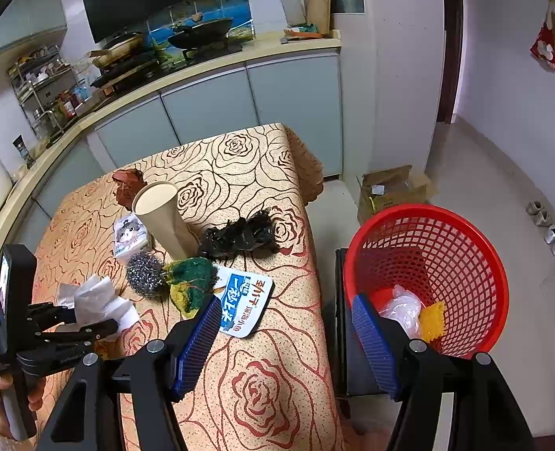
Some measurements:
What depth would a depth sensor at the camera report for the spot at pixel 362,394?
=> 28.7 cm
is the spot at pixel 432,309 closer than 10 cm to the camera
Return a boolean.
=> false
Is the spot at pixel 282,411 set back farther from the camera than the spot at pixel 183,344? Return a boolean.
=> true
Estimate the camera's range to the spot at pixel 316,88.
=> 90.2 cm
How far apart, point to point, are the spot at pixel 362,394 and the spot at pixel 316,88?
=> 103.9 cm
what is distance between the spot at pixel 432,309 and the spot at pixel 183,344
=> 34.0 cm
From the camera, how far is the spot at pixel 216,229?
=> 24.9 cm
